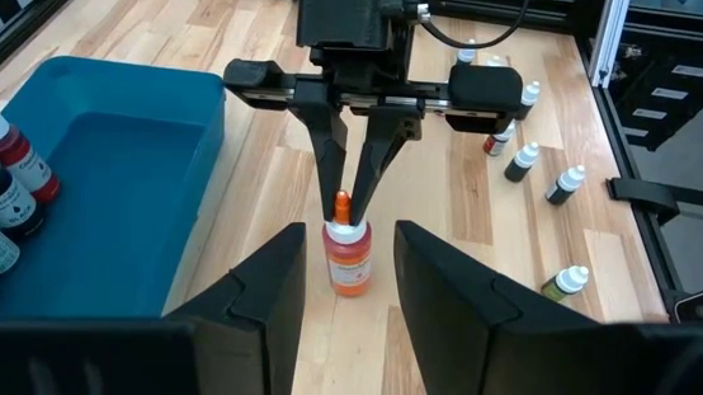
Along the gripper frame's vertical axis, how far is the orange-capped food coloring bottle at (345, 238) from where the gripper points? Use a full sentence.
In gripper coordinates, the vertical correction needed to align with the orange-capped food coloring bottle at (345, 238) is 7.8 centimetres down.
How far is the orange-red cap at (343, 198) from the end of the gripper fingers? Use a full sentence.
The orange-red cap at (343, 198) lies roughly 14.8 centimetres from the fingertips.
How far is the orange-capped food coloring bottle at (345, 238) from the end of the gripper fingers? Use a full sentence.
The orange-capped food coloring bottle at (345, 238) lies roughly 16.0 centimetres from the fingertips.
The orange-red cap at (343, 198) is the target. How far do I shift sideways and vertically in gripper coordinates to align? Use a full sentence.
The in-plane displacement from the gripper axis to the orange-red cap at (343, 198) amounts to 0.6 centimetres right and 5.0 centimetres down.
